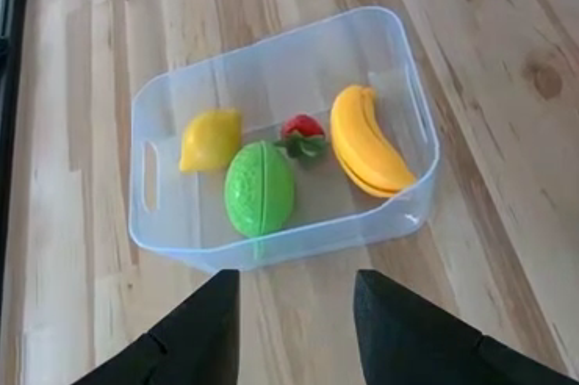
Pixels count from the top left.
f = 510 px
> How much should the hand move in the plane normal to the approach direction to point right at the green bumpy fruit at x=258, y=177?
Left: 0.012 meters, then down: 0.043 meters.
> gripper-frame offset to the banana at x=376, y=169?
Right: 0.064 meters, then down: 0.034 meters, then forward: 0.222 meters.
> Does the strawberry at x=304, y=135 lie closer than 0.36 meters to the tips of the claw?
Yes.
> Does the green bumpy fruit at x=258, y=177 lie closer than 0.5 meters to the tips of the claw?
Yes.
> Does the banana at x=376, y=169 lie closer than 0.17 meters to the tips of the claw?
No.
